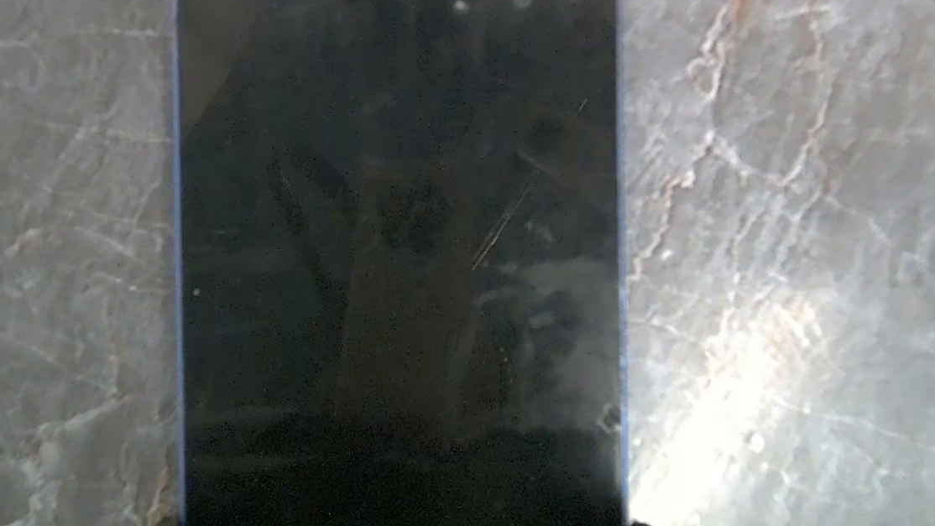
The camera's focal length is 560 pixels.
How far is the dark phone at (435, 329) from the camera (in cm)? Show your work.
Actual size ≈ 7.1 cm
Edges: (181, 334), (620, 326)
Apparent size = √((620 − 181)² + (334 − 326)²) = 439 px
Distance = focal length × actual size / apparent size = 560 × 7.1 / 439 = 9.1 cm
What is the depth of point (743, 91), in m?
0.096
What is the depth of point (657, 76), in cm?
9.6
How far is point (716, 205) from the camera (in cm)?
9.7
